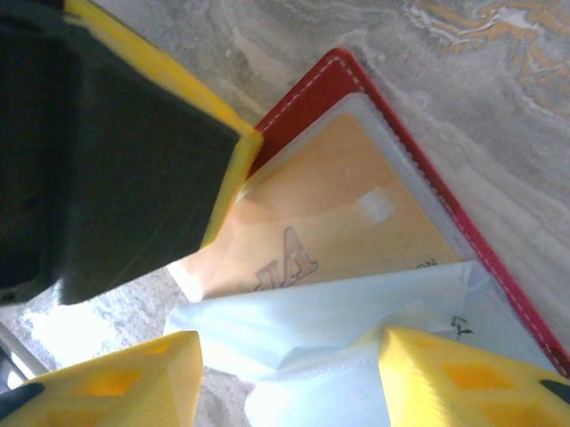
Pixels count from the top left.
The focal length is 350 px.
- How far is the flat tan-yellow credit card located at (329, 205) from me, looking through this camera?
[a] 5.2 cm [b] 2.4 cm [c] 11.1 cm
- [c]
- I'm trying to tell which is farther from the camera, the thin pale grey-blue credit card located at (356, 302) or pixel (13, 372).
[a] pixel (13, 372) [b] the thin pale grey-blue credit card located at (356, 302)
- [a]
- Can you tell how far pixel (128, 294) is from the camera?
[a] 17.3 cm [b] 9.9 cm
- [a]
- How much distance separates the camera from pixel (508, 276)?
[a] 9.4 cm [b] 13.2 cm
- [a]
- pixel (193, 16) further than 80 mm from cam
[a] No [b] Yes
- [b]
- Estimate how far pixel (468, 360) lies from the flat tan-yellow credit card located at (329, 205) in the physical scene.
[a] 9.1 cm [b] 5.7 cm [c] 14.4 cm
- [b]
